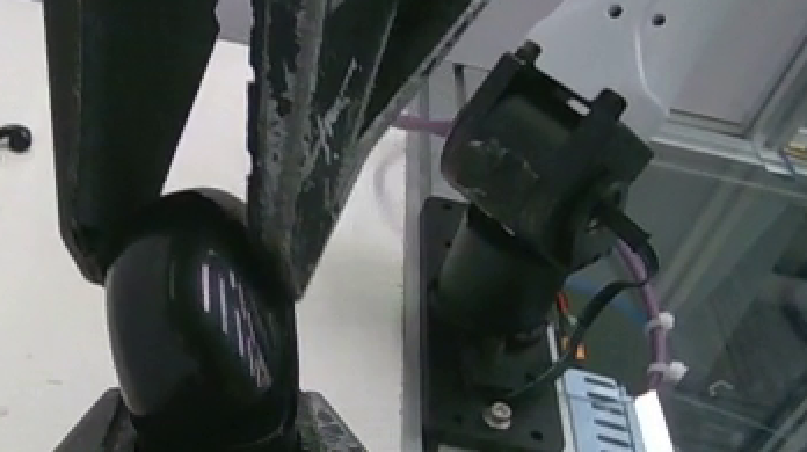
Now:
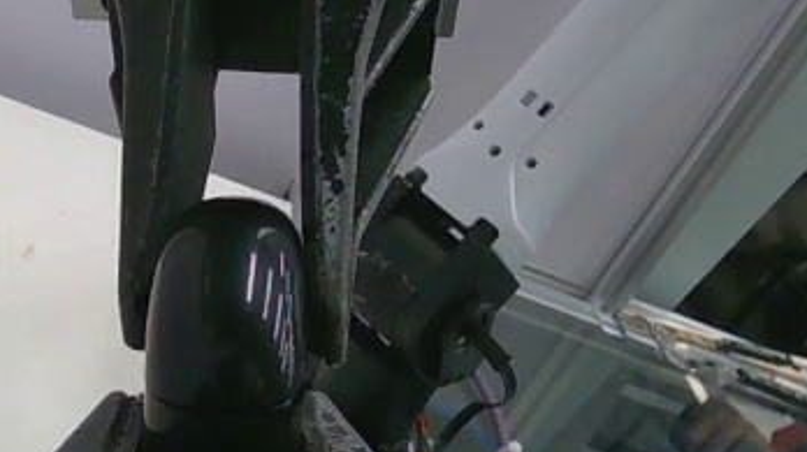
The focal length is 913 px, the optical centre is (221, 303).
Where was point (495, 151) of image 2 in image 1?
[615, 12]
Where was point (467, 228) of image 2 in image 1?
[590, 101]
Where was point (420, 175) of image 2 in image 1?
[532, 49]
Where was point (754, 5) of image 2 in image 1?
out of view
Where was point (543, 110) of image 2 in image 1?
out of view
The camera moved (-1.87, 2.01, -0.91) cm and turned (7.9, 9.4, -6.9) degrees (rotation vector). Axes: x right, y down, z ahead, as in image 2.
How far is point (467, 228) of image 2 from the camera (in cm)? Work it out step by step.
Same point in image 1: (590, 101)
Lens distortion: small
With the camera's turn undone = (590, 101) rotated by (-7.9, -9.4, 6.9) degrees = (433, 270)
Disparity in y = 270 - 228 = 42 px
Pixels from centre = 270 - 303 = -33 px
Depth = (focal length * move down - pixels from centre * move ahead) / disparity = (913 * 2.01 - (-33) * (-0.91)) / 42 = (1835.13 - 30.03) / 42 = 1805.1 / 42 = 43.0 cm
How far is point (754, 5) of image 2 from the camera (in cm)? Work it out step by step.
Same point in image 1: out of view, so can't triangulate
Depth: about 41.5 cm
